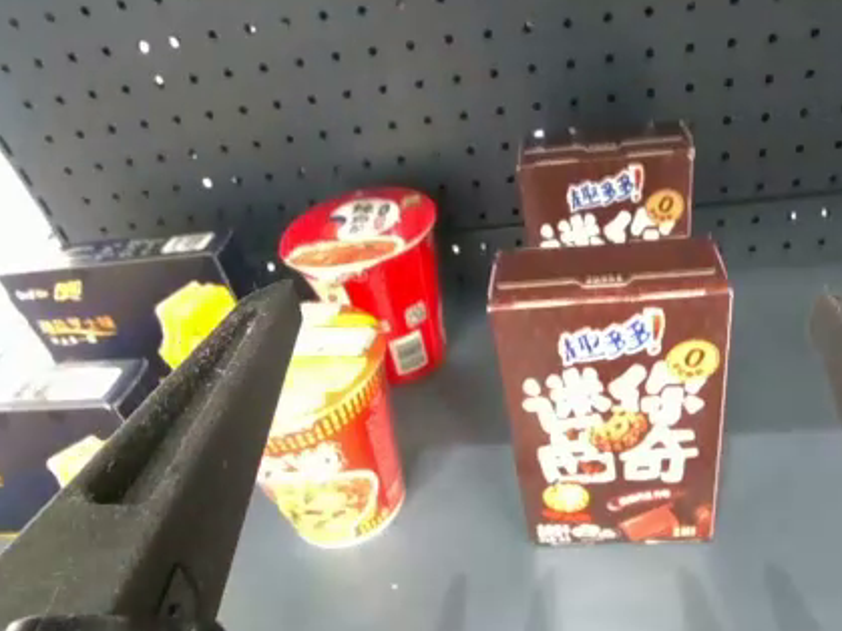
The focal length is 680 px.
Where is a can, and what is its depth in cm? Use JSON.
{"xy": [356, 244], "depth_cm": 38.8}
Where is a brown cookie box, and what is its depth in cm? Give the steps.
Location: (607, 314)
Edges: (504, 396), (723, 388)
Size in pixels = sqrt((723 - 504)^2 + (396 - 388)^2) = 219 px
Actual size: about 8.7 cm
Depth = focal length * actual size / size in pixels = 680 * 8.7 / 219 = 27.0 cm
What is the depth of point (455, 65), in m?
0.417
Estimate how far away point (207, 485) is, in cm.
8.7
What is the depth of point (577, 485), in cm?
30.6
